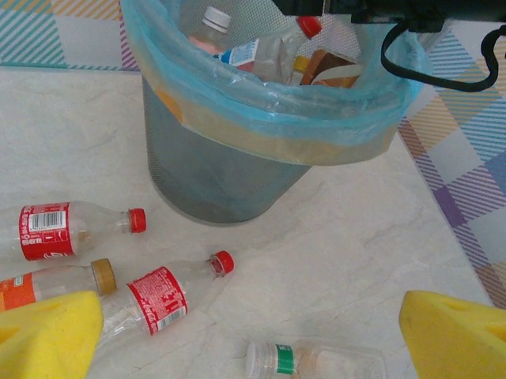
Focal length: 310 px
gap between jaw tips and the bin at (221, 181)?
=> ~0.243 metres.
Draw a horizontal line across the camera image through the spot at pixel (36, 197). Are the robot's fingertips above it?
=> No.
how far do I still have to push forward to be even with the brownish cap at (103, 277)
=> ~0.193 metres.
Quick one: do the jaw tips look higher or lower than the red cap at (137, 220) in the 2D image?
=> Lower.
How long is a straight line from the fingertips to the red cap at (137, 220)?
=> ~0.313 metres.
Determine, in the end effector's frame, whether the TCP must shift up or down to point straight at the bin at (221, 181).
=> Down.
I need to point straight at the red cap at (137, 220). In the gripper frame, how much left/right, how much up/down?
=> 0.134 metres to the left / 0.125 metres down.
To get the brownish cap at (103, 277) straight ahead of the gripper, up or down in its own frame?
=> Down.
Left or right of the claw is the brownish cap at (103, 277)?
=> Left.
